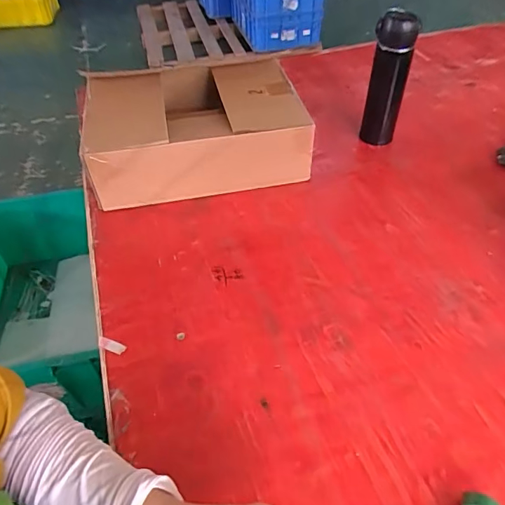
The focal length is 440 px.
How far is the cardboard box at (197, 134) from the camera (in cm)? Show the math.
Opposite edges: (80, 143), (314, 124)
Actual size: about 40.4 cm
Apparent size = sqrt((314 - 80)^2 + (143 - 124)^2) = 235 px
Distance from the camera = focal length * actual size / apparent size = 440 * 40.4 / 235 = 75.6 cm
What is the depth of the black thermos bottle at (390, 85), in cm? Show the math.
Opposite edges: (402, 8), (367, 144)
Actual size: about 24.0 cm
Apparent size = sqrt((402 - 367)^2 + (144 - 8)^2) = 140 px
Distance from the camera = focal length * actual size / apparent size = 440 * 24.0 / 140 = 75.4 cm
